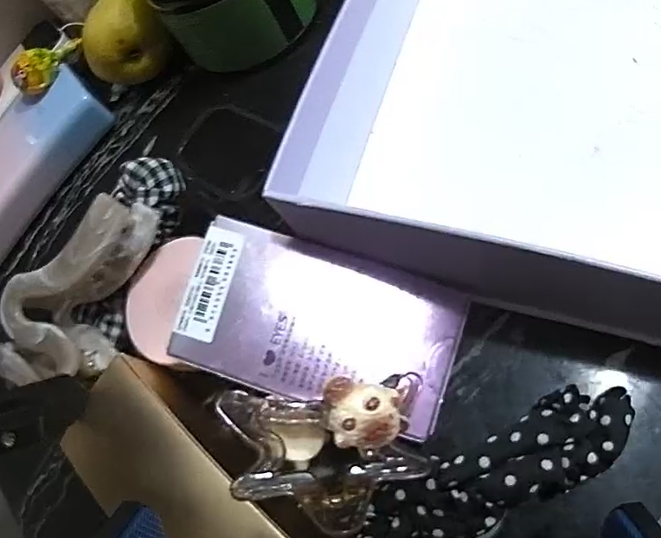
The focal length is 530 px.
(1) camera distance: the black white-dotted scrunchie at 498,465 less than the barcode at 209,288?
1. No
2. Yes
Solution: 2. Yes
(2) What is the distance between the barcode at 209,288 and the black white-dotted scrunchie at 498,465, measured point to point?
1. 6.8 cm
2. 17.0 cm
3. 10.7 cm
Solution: 3. 10.7 cm
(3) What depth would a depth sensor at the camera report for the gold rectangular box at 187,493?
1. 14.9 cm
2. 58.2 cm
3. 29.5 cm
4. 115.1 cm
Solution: 1. 14.9 cm
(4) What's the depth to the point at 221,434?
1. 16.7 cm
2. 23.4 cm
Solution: 1. 16.7 cm
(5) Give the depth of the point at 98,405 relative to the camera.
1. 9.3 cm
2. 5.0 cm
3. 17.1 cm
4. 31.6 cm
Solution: 3. 17.1 cm
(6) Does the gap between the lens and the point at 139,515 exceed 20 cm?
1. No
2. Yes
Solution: 1. No
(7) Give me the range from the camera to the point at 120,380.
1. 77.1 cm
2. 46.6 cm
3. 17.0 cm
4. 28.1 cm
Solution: 3. 17.0 cm
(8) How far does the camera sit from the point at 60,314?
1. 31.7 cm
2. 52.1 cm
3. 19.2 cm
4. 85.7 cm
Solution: 3. 19.2 cm
